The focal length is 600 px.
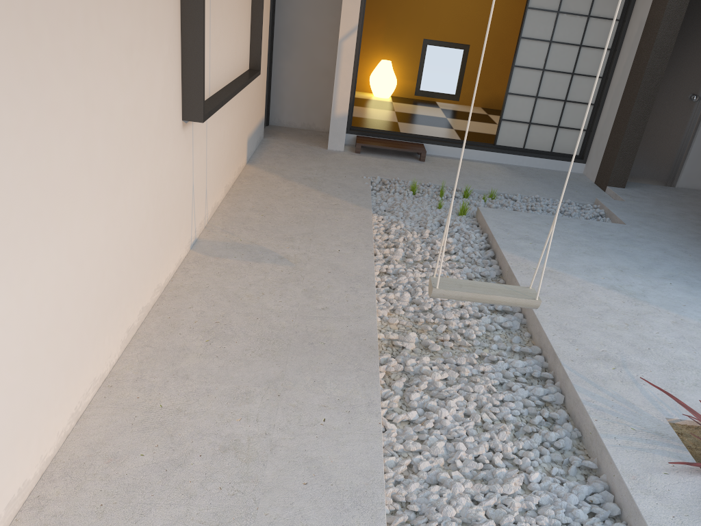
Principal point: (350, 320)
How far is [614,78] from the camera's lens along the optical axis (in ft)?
19.5

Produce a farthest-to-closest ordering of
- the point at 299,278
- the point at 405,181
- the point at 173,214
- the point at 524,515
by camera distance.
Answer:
the point at 405,181, the point at 299,278, the point at 173,214, the point at 524,515

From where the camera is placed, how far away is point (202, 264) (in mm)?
3344

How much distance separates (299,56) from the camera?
6351 millimetres

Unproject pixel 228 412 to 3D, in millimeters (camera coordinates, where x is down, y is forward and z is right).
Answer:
(345, 2255, -456)

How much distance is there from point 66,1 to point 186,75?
1.26 metres

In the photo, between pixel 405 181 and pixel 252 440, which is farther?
pixel 405 181

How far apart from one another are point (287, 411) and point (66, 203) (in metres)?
1.05

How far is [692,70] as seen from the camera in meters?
5.70

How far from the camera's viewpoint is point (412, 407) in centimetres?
250

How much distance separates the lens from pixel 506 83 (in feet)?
28.3

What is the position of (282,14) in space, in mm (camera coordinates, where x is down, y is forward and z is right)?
(-3119, 6162, -694)

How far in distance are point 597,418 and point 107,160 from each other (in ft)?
6.84

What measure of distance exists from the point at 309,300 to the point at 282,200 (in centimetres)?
159

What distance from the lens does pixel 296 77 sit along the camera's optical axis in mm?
6448

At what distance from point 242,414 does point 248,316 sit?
756mm

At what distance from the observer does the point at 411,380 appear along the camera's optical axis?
2.68 meters

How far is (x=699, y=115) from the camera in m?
5.83

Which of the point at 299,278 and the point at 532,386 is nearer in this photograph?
the point at 532,386

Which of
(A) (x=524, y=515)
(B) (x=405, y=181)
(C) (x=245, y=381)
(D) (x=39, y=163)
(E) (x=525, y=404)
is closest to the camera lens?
(D) (x=39, y=163)

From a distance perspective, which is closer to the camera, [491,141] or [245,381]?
[245,381]

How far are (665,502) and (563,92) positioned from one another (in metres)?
5.18

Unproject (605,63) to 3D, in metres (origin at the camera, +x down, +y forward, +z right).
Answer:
(-2.55, 6.01, 2.54)
